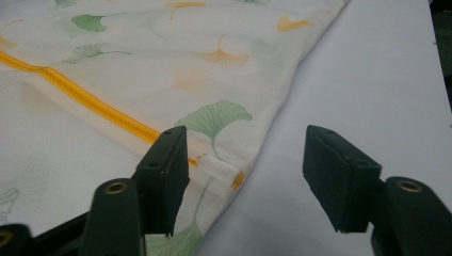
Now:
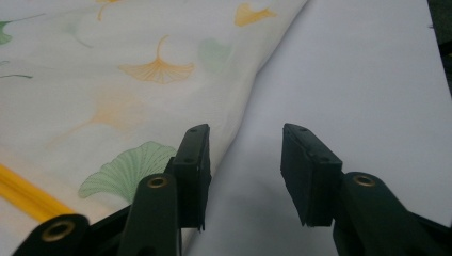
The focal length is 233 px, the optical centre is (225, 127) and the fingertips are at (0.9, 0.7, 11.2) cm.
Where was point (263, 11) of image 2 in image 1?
[302, 21]
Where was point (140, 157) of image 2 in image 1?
[216, 110]
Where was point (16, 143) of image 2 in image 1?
[122, 96]
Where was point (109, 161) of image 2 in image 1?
[192, 112]
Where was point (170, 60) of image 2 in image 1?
[229, 51]
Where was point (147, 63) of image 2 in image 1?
[211, 52]
